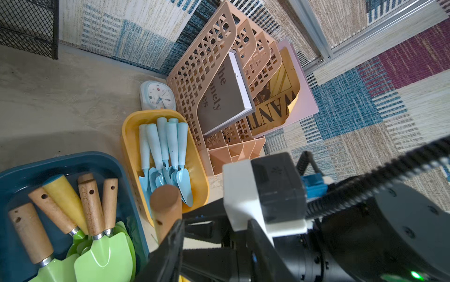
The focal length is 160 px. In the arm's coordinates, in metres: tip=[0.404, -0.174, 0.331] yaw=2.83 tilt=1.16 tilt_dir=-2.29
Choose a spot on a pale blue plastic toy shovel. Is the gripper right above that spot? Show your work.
Pale blue plastic toy shovel: pixel (183, 178)
Where the gripper would land: (113, 233)
Offset right in the picture: about 0.122 m
Offset up in the picture: about 0.112 m
Picture right, in the arm's axes = (cos(yaw), sin(yaw)) = (cos(2.83), sin(2.83)) = (-0.952, 0.307)
Picture up, in the arm's axes = (-sin(yaw), cos(yaw)) = (-0.307, -0.952)
Move = offset right * picture right + offset up * picture up = 0.122 * (-0.952, 0.307) + 0.112 * (-0.307, -0.952) = (-0.151, -0.069) m
New position = tip + move = (0.404, -0.174) + (-0.151, -0.069) = (0.253, -0.243) m
Distance to move = sqrt((-0.151)^2 + (-0.069)^2) = 0.166 m
Lined up (within 0.02 m)? 0.166 >= 0.02, so no
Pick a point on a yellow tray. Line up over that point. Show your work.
Yellow tray: pixel (139, 118)
Where the gripper would land: (113, 233)
Offset right in the picture: about -0.015 m, ignoring height (the point only appears right of the landing spot because of the viewpoint)
Offset up in the picture: about 0.209 m
Picture right, in the arm's axes = (cos(yaw), sin(yaw)) = (cos(2.83), sin(2.83)) = (-0.952, 0.307)
Picture up, in the arm's axes = (-sin(yaw), cos(yaw)) = (-0.307, -0.952)
Move = offset right * picture right + offset up * picture up = -0.015 * (-0.952, 0.307) + 0.209 * (-0.307, -0.952) = (-0.050, -0.204) m
New position = tip + move = (0.404, -0.174) + (-0.050, -0.204) = (0.354, -0.378) m
Distance to move = sqrt((-0.050)^2 + (-0.204)^2) = 0.210 m
Lined up before the move (within 0.02 m)? 0.210 >= 0.02, so no
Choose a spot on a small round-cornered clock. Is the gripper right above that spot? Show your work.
Small round-cornered clock: pixel (157, 94)
Where the gripper would land: (113, 233)
Offset right in the picture: about 0.012 m
Offset up in the picture: about 0.300 m
Picture right, in the arm's axes = (cos(yaw), sin(yaw)) = (cos(2.83), sin(2.83)) = (-0.952, 0.307)
Picture up, in the arm's axes = (-sin(yaw), cos(yaw)) = (-0.307, -0.952)
Move = offset right * picture right + offset up * picture up = 0.012 * (-0.952, 0.307) + 0.300 * (-0.307, -0.952) = (-0.104, -0.282) m
New position = tip + move = (0.404, -0.174) + (-0.104, -0.282) = (0.300, -0.456) m
Distance to move = sqrt((-0.104)^2 + (-0.282)^2) = 0.301 m
Lined up (within 0.02 m)? 0.301 >= 0.02, so no
